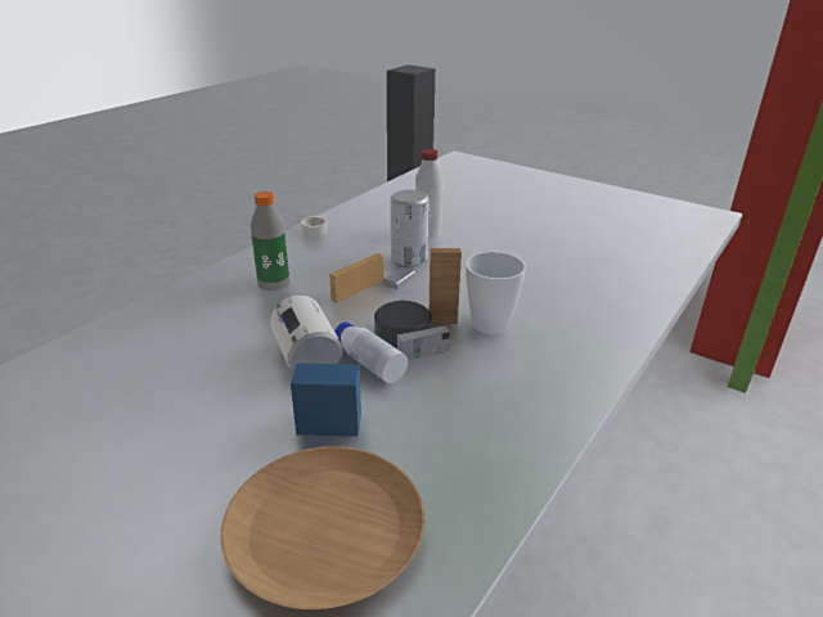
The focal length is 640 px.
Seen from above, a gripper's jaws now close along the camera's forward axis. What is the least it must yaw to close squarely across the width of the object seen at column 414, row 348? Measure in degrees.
20 degrees.
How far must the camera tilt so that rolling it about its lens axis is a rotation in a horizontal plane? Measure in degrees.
59 degrees.
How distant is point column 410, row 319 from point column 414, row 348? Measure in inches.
2.0 inches.
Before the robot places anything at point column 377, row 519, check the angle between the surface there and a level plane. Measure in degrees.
0 degrees.
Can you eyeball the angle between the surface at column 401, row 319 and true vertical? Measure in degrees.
90 degrees.
